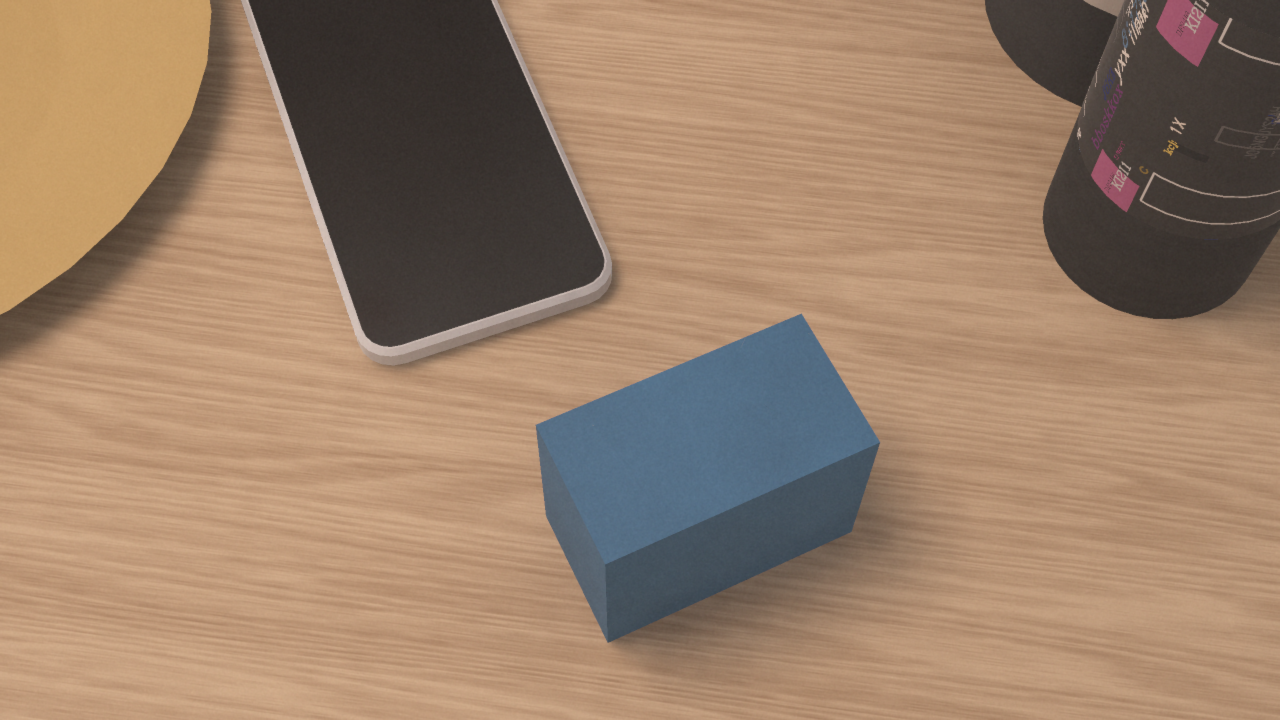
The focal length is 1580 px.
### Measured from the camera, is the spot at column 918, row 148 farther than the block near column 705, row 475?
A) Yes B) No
A) Yes

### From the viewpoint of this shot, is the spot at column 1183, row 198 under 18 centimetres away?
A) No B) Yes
A) No

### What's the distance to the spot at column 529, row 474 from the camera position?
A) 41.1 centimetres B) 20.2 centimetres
A) 41.1 centimetres

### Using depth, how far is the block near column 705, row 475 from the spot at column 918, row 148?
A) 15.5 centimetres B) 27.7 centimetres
A) 15.5 centimetres

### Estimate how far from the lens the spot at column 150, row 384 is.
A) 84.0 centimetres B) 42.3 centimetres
B) 42.3 centimetres

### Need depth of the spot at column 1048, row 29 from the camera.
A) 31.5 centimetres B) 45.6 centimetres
B) 45.6 centimetres

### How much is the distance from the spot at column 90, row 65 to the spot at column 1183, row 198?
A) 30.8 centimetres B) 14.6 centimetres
A) 30.8 centimetres

